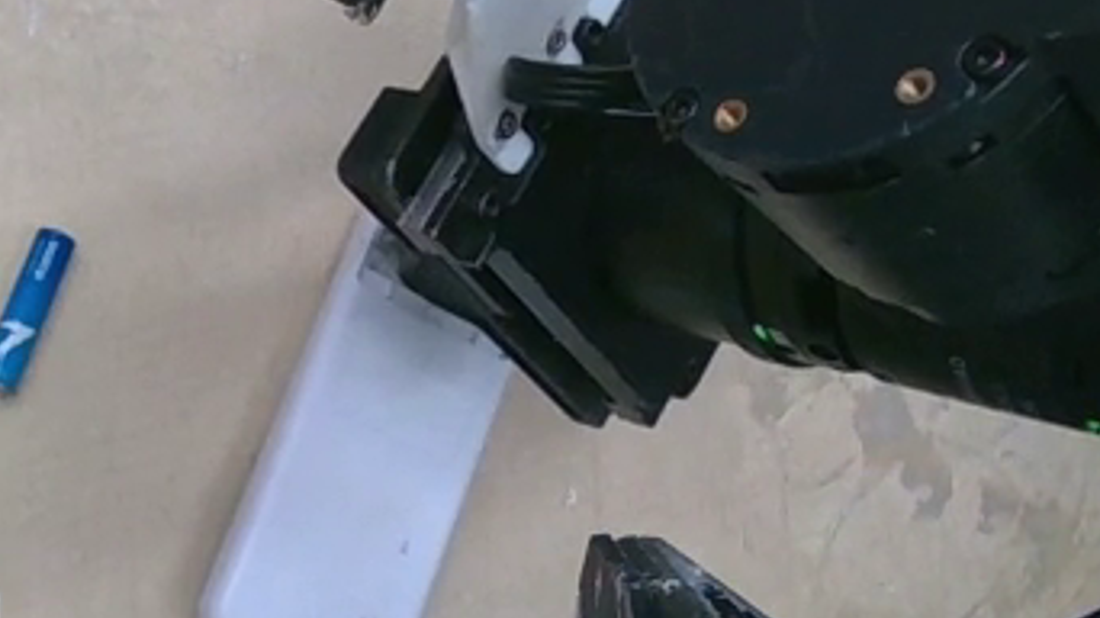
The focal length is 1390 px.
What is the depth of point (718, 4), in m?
0.170
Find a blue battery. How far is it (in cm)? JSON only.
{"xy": [40, 281], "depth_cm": 33.9}
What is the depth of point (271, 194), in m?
0.377
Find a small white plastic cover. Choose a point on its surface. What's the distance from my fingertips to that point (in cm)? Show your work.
Where the fingertips would meet: pixel (303, 562), depth ~ 14.8 cm
Small white plastic cover: pixel (323, 577), depth ~ 34.7 cm
Forward = object depth - fingertip depth = 34.7 - 14.8 = 19.9 cm
Right of the fingertips ~ -0.6 cm
Down from the fingertips ~ 3.7 cm
Straight-line distance = sqrt(forward**2 + right**2 + down**2) = sqrt(19.9**2 + (-0.6)**2 + 3.7**2) = 20.2 cm
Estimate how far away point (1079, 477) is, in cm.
47.8
